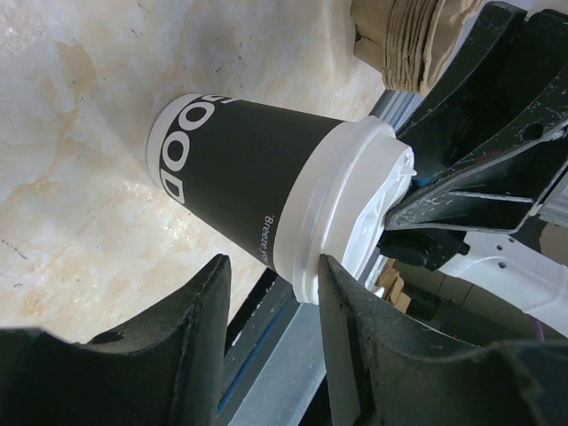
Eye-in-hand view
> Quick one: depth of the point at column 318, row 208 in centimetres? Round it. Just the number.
15
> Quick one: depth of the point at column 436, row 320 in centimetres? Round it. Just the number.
432
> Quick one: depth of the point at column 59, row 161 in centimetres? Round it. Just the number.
16
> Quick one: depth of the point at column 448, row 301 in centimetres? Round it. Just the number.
429
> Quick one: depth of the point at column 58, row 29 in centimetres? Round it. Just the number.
14
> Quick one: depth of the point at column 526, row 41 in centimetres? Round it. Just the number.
20
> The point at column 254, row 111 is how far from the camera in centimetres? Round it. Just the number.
18
